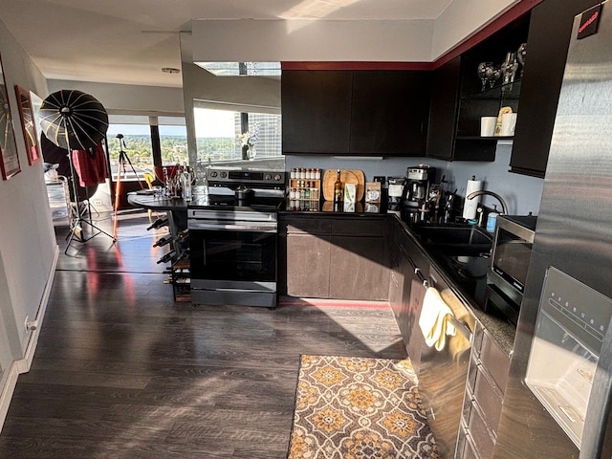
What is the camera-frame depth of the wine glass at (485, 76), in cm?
227.3
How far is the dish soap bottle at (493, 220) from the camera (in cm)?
232.0
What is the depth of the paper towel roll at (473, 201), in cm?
254.1
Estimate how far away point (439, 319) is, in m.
1.651
